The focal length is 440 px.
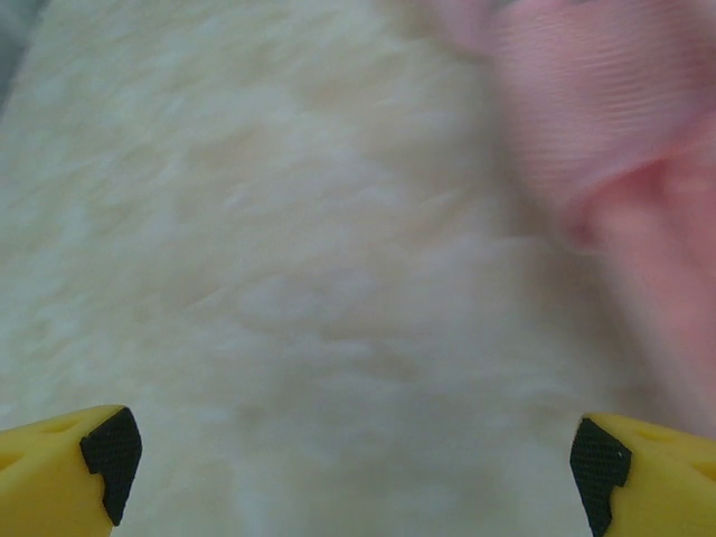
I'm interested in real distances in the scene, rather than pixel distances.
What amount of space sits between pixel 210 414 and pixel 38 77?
36.0cm

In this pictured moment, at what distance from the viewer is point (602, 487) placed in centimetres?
8.4

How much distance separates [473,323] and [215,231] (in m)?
0.148

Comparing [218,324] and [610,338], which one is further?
[218,324]

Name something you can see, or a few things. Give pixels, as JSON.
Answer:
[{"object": "bag", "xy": [604, 134]}]

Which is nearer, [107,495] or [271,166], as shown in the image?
[107,495]

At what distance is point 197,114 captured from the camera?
294 millimetres

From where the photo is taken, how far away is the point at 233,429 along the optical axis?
0.194m

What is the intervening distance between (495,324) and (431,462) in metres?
0.060

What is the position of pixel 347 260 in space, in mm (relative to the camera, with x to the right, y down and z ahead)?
(-2, -6, 215)

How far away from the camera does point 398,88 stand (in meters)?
0.255

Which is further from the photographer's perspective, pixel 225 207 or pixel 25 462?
pixel 225 207

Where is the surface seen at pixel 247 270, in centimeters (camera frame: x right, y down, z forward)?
(-5.3, -0.1, 22.8)

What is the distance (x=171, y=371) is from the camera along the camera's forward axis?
0.707 ft

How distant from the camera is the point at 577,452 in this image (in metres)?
0.092

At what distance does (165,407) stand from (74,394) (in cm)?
5.8

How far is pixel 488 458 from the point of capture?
0.162 meters

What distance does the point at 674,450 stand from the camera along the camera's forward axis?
0.239ft
